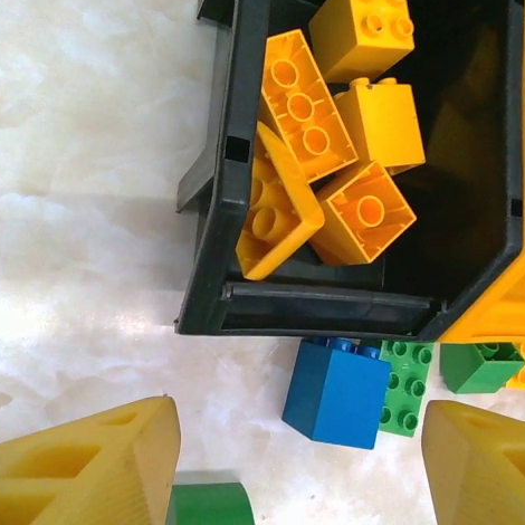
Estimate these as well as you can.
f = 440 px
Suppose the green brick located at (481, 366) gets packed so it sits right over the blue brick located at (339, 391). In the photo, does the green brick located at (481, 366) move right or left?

Left.

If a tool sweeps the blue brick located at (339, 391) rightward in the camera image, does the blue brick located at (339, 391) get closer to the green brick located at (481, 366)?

Yes.

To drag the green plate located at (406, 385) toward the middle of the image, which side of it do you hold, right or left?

Left.

